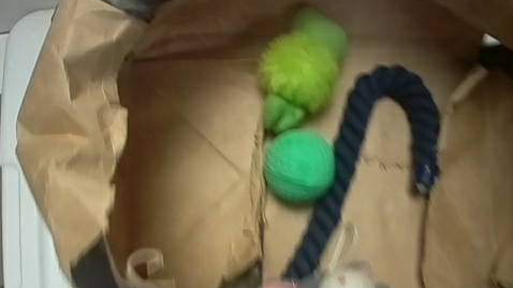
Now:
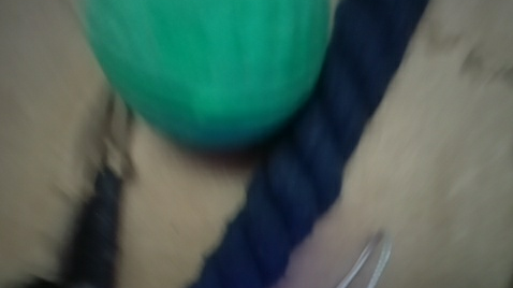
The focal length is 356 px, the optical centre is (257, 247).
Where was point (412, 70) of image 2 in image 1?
[361, 171]
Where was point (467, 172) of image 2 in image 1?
[389, 204]
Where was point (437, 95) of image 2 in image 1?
[371, 178]
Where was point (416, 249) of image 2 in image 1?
[376, 235]
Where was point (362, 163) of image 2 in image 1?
[349, 207]
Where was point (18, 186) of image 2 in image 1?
[221, 234]
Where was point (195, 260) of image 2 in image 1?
[293, 252]
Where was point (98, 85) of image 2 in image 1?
[251, 193]
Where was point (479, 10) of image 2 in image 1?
[382, 144]
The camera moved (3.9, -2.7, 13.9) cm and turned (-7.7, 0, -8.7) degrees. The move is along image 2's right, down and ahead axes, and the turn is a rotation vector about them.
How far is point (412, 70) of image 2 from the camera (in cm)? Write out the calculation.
Same point in image 1: (361, 171)
Lens distortion: too large to triangulate
Estimated depth ≈ 7.9 cm
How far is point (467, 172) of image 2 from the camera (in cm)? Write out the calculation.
Same point in image 1: (389, 204)
Lens distortion: too large to triangulate
Estimated depth ≈ 8.3 cm
